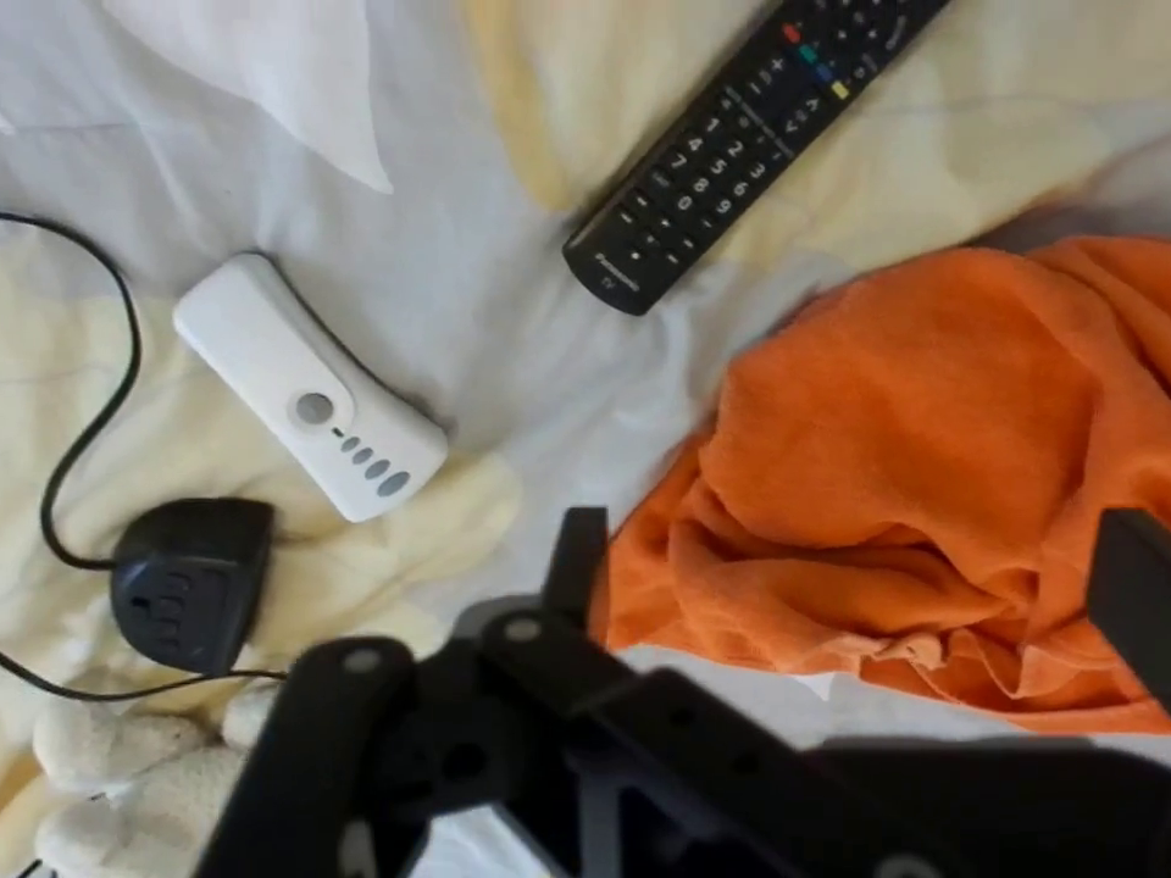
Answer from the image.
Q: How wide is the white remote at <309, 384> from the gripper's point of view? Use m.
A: 0.048 m
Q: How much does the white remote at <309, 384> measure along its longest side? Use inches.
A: 5.2 in
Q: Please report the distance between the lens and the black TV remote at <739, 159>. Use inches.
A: 15.2 in
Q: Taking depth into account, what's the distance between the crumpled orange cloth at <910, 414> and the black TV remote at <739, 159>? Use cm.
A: 13.8 cm
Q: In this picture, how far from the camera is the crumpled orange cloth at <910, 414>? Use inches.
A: 16.2 in
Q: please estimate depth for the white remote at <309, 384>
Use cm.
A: 39.8 cm
